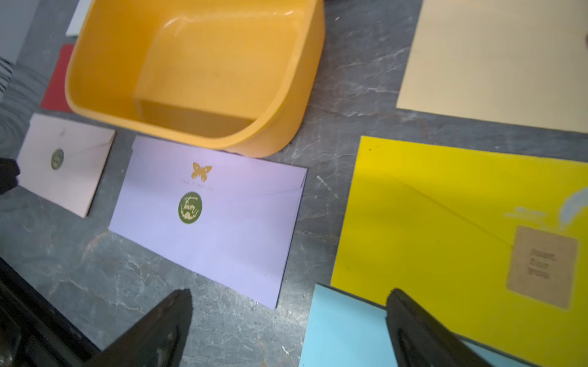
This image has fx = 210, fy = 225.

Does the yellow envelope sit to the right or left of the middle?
right
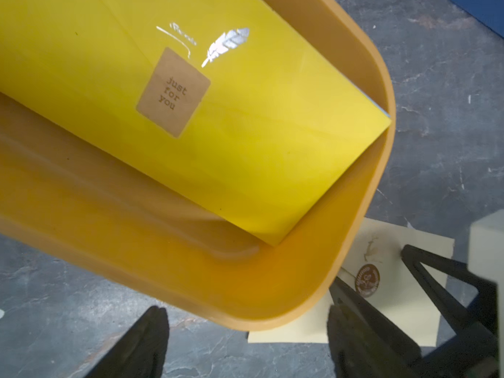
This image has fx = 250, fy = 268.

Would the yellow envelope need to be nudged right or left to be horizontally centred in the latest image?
right
